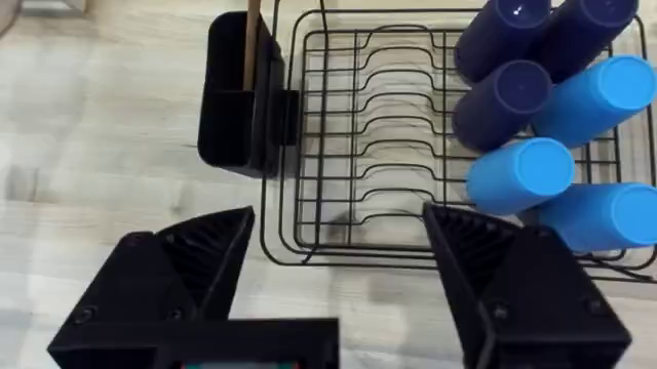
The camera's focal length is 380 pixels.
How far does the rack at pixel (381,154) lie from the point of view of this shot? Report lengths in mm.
464 millimetres
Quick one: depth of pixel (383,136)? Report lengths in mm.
467 millimetres
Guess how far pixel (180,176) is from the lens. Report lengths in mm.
482 millimetres
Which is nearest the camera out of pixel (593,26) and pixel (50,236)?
Pixel (593,26)
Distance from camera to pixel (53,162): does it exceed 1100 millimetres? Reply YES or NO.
NO
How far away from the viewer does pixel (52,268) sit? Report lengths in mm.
478 millimetres
